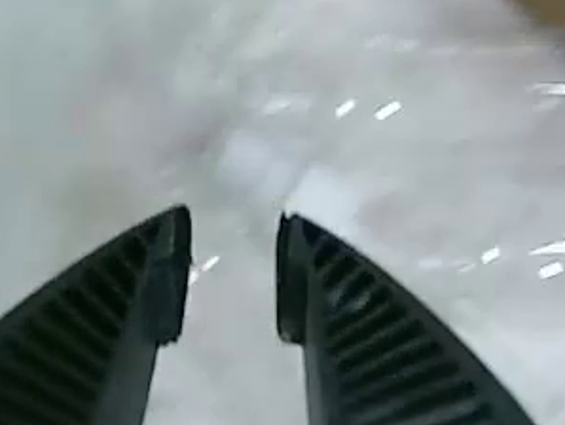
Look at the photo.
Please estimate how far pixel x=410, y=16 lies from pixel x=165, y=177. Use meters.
0.103 meters.

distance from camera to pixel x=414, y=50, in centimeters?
28.4 centimeters.

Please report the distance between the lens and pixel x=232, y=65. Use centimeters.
27.0 centimeters.

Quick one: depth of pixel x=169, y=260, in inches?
5.0 inches.

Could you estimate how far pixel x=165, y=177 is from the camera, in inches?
9.9 inches.

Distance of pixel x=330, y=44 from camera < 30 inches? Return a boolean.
True

